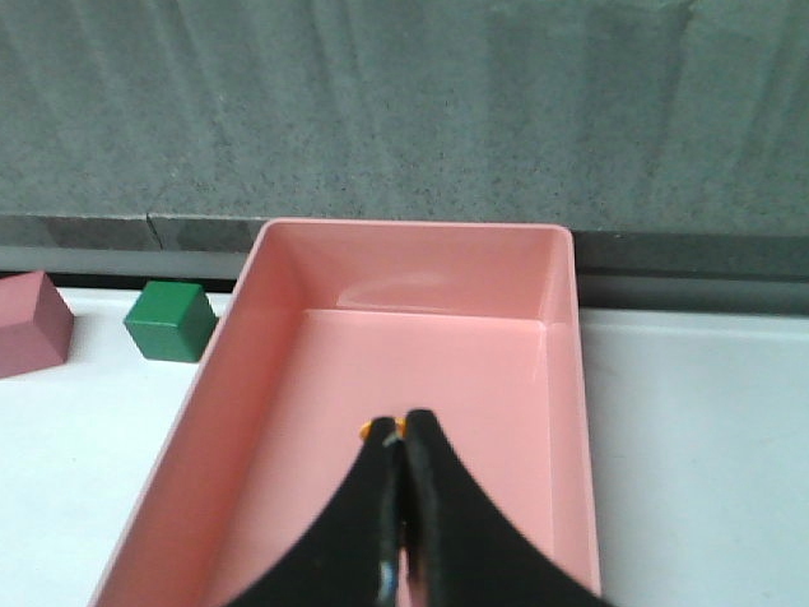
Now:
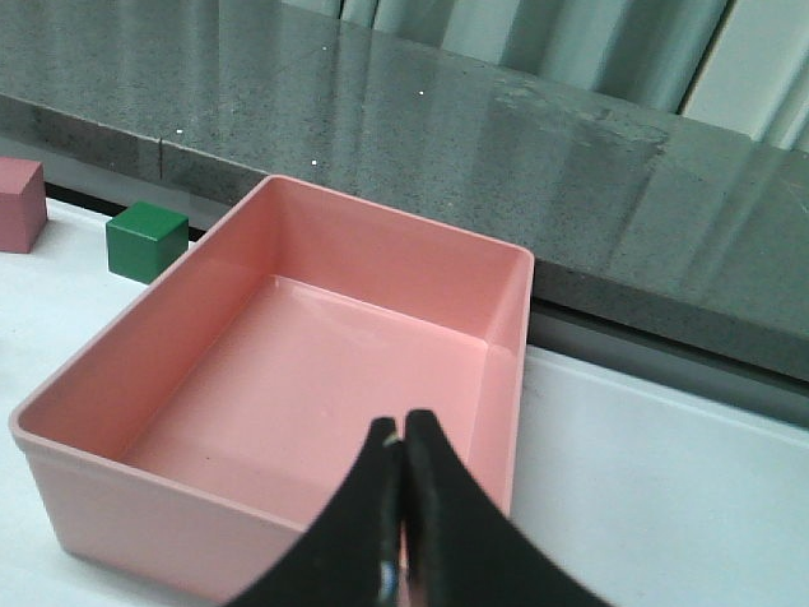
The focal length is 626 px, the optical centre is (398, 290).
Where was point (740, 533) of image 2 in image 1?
out of view
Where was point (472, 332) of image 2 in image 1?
[522, 316]
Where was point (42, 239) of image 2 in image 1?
[74, 340]
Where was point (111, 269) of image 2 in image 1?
[146, 357]
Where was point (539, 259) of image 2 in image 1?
[578, 231]
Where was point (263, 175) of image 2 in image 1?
[260, 222]
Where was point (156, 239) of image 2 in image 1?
[175, 324]
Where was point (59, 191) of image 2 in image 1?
[77, 278]
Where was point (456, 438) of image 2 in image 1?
[533, 458]
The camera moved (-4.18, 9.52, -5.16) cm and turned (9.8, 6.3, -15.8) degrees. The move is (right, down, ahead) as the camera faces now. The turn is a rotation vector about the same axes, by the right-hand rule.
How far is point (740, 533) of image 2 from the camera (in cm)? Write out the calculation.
In image 1: out of view, so can't triangulate
Depth by eye ≈ 46.4 cm
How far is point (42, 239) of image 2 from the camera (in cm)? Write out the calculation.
In image 1: (74, 340)
Lens distortion: small
With the camera's turn undone = (74, 340) rotated by (-9.8, -6.3, 15.8) degrees = (-42, 347)
Shift in y = 347 - 239 = 108 px
Pixels from centre = 347 - 290 = 57 px
Depth = (focal length · move down - pixels from centre · move ahead) / shift = (626 · 9.52 - 57 · (-5.16)) / 108 = (5959.52 - (-294.12)) / 108 = 6253.64 / 108 = 57.9 cm
